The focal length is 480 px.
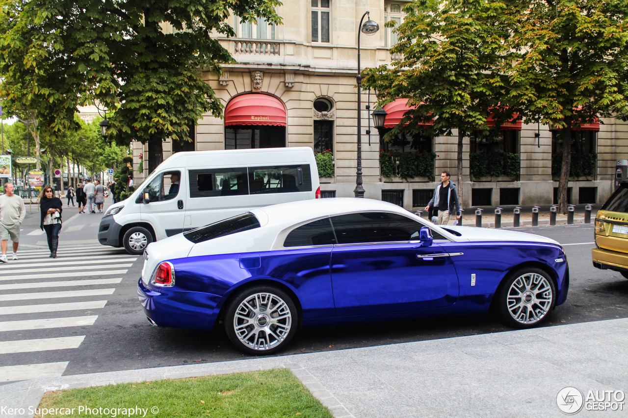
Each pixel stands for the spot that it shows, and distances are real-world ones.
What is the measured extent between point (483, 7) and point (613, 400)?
1856cm

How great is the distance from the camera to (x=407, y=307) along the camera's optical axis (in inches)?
201

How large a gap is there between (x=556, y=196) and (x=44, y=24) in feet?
84.0

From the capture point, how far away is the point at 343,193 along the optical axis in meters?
23.0

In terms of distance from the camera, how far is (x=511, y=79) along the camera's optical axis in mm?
18609

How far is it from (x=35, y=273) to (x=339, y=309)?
24.9 ft

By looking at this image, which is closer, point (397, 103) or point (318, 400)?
point (318, 400)

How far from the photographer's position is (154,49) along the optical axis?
50.1 ft

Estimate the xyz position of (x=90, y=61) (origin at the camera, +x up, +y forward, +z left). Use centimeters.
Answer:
(428, 1377, 647)

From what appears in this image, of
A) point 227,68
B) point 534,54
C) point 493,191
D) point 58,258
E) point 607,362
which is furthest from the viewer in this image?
point 493,191

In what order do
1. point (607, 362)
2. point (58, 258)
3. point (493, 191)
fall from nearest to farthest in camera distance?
point (607, 362)
point (58, 258)
point (493, 191)

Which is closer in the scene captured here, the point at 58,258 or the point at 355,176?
the point at 58,258

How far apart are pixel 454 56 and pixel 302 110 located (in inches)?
307

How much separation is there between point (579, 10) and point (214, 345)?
19926mm

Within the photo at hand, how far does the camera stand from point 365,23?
1831 centimetres

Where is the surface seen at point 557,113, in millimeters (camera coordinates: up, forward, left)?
(3744, 18641, -9533)

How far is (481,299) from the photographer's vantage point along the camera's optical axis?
530 cm

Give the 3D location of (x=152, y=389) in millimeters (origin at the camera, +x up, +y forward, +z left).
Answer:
(-1349, 3549, 1205)

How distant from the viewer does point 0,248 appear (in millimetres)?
12781

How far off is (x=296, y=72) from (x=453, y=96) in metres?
7.92

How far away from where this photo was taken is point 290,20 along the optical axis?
22.3 meters

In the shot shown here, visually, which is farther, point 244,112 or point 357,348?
point 244,112

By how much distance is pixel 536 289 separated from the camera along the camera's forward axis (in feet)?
17.9
